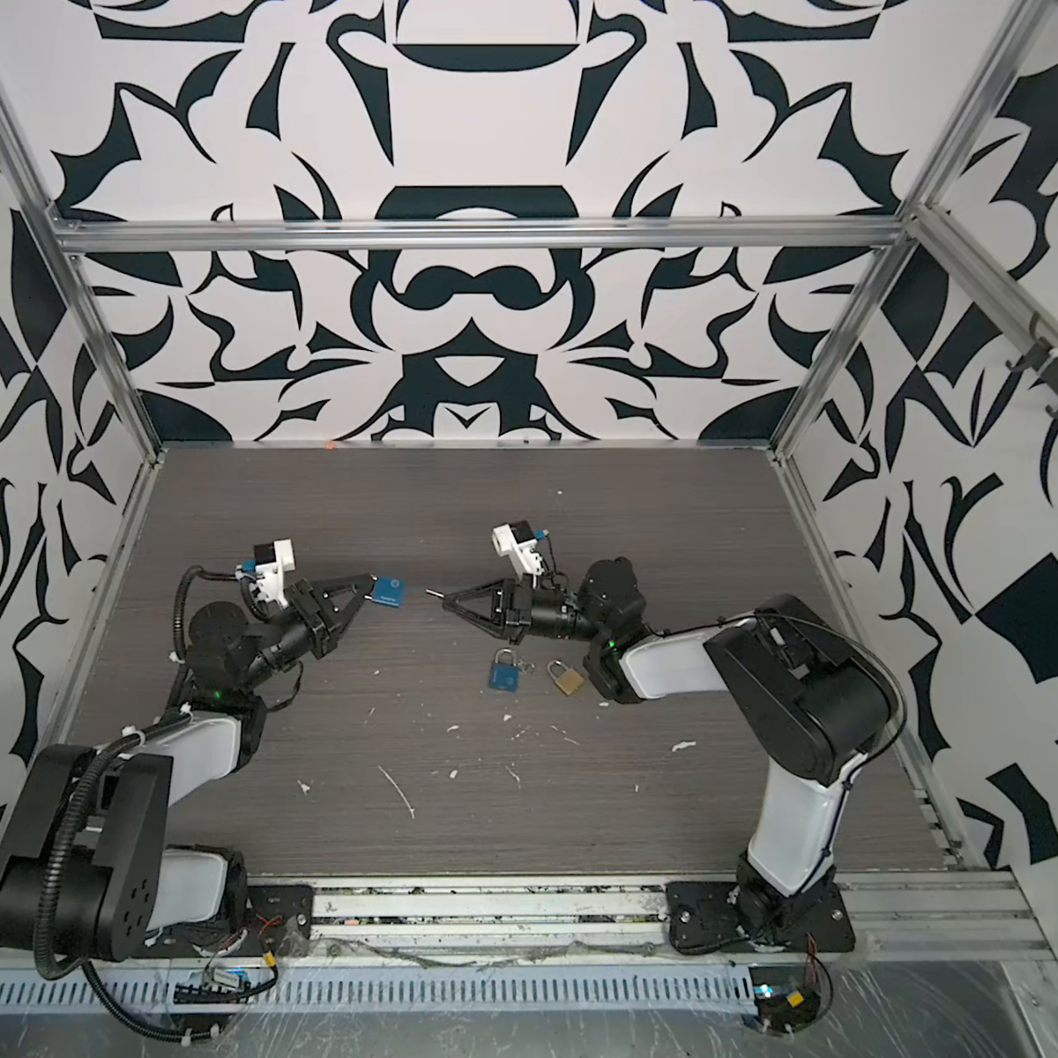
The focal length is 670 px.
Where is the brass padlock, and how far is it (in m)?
(569, 681), 0.947 m
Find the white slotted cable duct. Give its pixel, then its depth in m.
(486, 989), 0.719 m
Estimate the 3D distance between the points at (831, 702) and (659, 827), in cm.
39.2
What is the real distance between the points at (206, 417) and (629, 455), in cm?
78.9
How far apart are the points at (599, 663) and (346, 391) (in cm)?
67.5
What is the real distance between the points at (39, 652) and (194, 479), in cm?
40.8
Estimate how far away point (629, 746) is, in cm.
89.1
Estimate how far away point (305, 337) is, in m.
1.113
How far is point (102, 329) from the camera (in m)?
1.067
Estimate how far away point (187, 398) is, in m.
1.215
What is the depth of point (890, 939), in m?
0.750
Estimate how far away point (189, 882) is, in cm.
59.5
